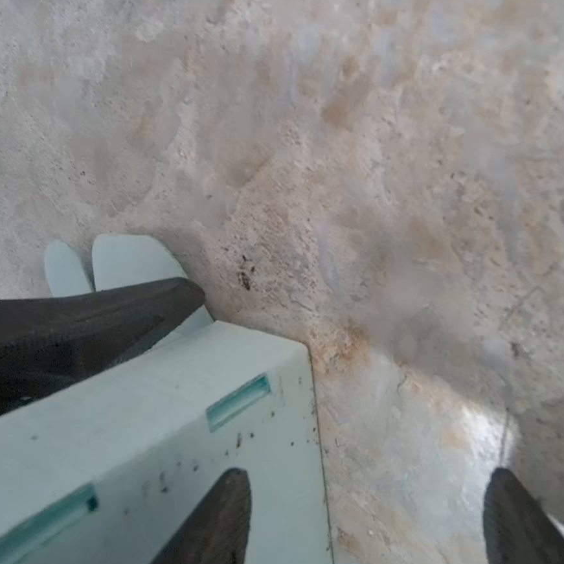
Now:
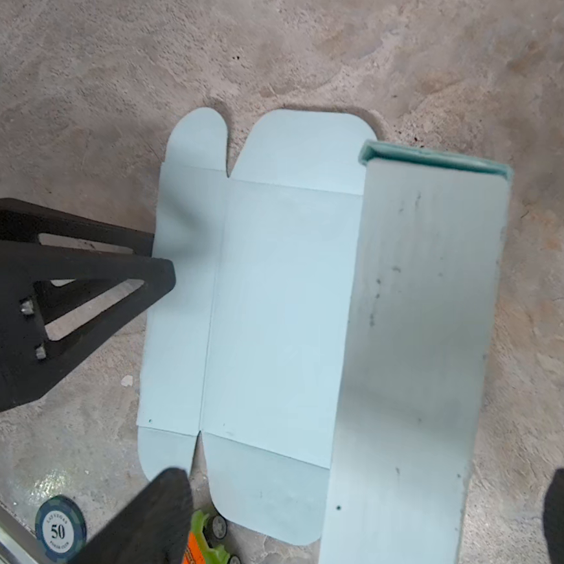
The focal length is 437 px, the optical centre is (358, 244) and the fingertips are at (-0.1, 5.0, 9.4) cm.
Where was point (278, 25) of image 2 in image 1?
[98, 124]
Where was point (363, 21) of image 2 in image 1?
[157, 93]
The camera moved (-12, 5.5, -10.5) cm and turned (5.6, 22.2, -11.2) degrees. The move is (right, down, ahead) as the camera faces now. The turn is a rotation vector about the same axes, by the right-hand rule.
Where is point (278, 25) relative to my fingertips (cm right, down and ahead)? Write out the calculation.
In image 1: (98, 124)
Lens distortion: small
With the camera's turn undone = (98, 124) rotated by (-5.6, -22.2, 11.2) degrees = (-160, 47)
Disparity in x = -160 - 278 = -438 px
Pixels from centre = -160 - 358 = -518 px
Depth = (focal length * move right - pixels from centre * move ahead) / disparity = (437 * (-12) - (-518) * (-10.5)) / (-438) = (-5244 - 5439) / (-438) = -10683 / (-438) = 24.4 cm
Right of the camera: about -4.5 cm
Down from the camera: about -11.5 cm
From the fingertips = (right, down, depth) - fingertips = (-4.5, -11.5, 24.4) - (-0.1, 5.0, 9.4) = (-4.4, -16.5, 15.0) cm
Is that point where the fingertips would close? no
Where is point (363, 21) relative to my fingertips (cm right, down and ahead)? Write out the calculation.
In image 1: (157, 93)
Lens distortion: small
With the camera's turn undone = (157, 93) rotated by (-5.6, -22.2, 11.2) degrees = (-48, 39)
Disparity in x = -48 - 363 = -411 px
Pixels from centre = -48 - 358 = -406 px
Depth = (focal length * move right - pixels from centre * move ahead) / disparity = (437 * (-12) - (-406) * (-10.5)) / (-411) = (-5244 - 4263) / (-411) = -9507 / (-411) = 23.1 cm
Right of the camera: about 0.2 cm
Down from the camera: about -11.1 cm
From the fingertips = (right, down, depth) - fingertips = (0.2, -11.1, 23.1) - (-0.1, 5.0, 9.4) = (0.3, -16.1, 13.7) cm
Is that point where the fingertips would close? no
